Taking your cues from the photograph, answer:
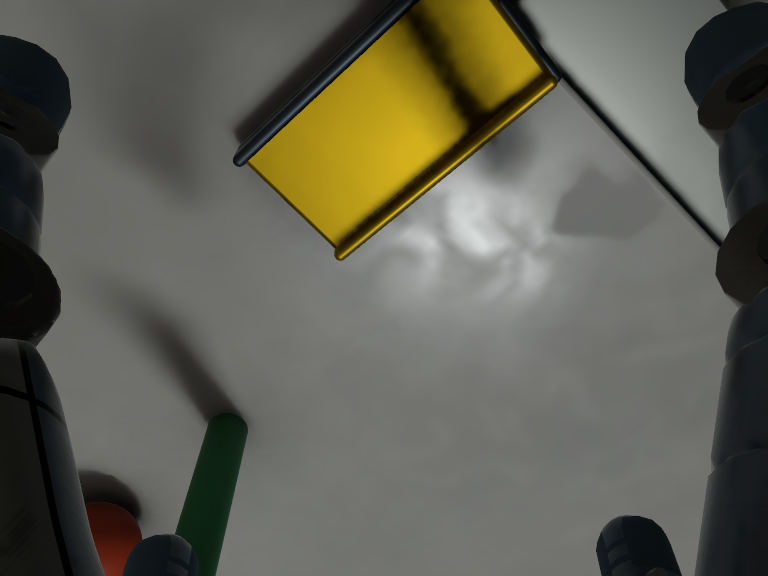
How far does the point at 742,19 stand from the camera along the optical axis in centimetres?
9.0

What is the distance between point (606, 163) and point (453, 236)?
5.5 cm

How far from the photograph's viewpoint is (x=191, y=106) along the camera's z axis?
8.25 inches

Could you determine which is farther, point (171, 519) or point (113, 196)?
point (171, 519)

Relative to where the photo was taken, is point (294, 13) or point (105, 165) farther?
point (105, 165)

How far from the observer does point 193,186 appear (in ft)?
0.731

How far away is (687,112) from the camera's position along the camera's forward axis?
227 mm

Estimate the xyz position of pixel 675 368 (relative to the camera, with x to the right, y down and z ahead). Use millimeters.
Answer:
(113, 31, 264)

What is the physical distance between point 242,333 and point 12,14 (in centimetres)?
12.3

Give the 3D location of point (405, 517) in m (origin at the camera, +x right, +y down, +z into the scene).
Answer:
(0.010, 0.102, 0.303)

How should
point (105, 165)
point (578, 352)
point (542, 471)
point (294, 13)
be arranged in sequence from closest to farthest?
point (294, 13) < point (105, 165) < point (578, 352) < point (542, 471)

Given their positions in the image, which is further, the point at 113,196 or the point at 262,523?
the point at 262,523

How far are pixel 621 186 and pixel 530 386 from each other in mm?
86

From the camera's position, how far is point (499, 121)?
195 mm

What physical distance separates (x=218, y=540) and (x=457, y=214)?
0.133 m

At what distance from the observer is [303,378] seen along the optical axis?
26.3 centimetres

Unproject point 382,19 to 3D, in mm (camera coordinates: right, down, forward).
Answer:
(0, -73, 185)

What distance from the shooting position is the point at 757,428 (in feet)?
0.169

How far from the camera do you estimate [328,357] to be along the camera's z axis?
0.258 m

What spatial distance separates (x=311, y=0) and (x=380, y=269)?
9.0 centimetres

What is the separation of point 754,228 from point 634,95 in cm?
17.6

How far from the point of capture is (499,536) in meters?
0.310

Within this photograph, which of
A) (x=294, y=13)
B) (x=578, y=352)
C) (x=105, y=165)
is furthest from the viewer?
(x=578, y=352)
